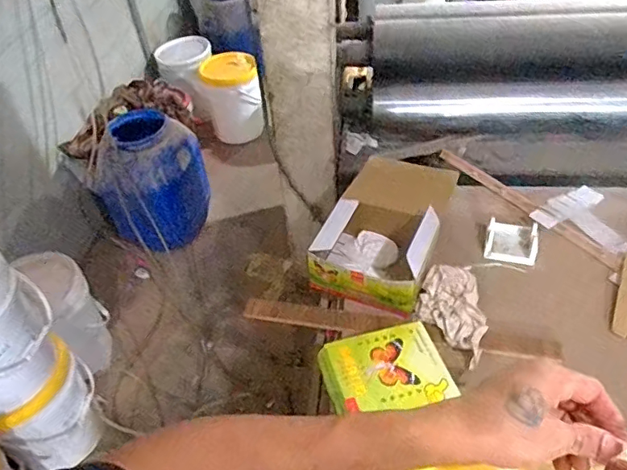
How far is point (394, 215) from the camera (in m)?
1.107
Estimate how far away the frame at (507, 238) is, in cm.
119.0
